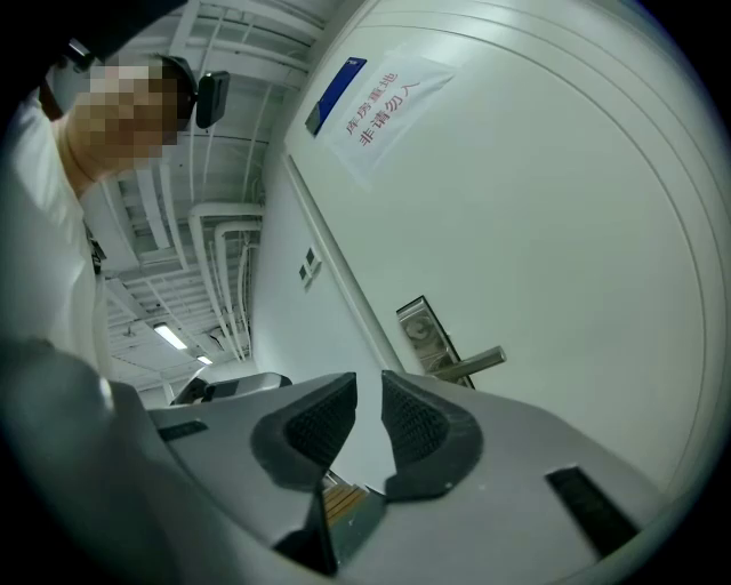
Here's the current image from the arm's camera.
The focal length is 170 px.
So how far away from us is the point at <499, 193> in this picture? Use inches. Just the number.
7.5
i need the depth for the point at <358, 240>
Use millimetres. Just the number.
416
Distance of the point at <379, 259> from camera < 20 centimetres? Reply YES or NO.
NO
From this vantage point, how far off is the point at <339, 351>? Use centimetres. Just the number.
66.9
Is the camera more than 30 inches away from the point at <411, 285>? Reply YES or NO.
NO
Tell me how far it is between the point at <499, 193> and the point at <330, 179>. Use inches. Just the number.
16.4
